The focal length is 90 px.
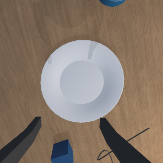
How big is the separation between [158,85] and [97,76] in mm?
184

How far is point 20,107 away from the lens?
22.9 cm

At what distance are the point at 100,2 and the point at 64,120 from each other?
0.321 m

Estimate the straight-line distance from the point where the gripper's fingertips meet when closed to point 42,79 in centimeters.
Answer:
13.3

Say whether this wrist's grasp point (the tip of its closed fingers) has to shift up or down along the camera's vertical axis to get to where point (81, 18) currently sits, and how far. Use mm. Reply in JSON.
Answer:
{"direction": "up", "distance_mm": 210}

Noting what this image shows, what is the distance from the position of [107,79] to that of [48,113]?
0.625 ft

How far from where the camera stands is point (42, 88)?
21.0cm

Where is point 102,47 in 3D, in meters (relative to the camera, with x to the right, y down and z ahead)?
(0.049, -0.080, 0.218)

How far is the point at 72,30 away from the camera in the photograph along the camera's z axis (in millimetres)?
220

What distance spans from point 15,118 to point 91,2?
14.43 inches

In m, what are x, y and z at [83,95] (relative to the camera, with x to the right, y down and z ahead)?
(0.004, 0.039, 0.247)

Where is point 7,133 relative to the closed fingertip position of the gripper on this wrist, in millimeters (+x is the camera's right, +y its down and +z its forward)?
(-201, 99, 116)

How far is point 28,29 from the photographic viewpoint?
0.665 feet

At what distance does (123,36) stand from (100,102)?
0.598ft

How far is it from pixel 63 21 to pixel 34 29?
2.98 inches

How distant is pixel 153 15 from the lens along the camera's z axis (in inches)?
9.66

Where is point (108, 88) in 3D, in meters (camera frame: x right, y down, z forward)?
(0.071, 0.018, 0.249)

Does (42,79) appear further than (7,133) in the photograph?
No

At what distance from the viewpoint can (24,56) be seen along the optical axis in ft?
0.690

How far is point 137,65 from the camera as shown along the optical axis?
26.1 centimetres

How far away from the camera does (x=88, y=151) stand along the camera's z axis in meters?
0.283

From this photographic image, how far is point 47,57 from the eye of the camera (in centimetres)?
22.0
